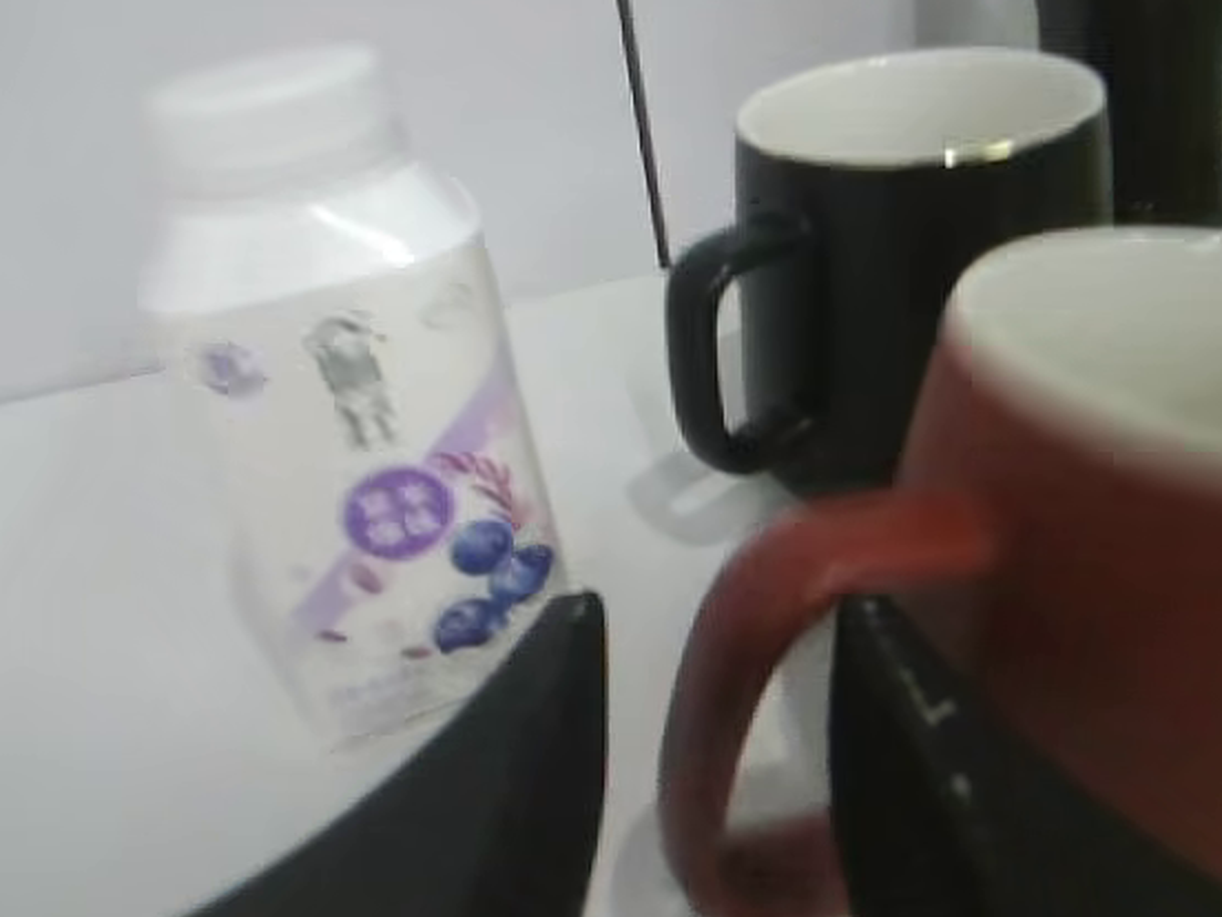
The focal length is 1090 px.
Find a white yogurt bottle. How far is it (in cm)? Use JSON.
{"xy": [337, 486], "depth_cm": 18.9}
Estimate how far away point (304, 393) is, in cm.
18.1
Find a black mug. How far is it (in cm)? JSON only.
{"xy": [933, 262], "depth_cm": 21.7}
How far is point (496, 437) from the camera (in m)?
0.198
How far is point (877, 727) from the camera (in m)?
0.092
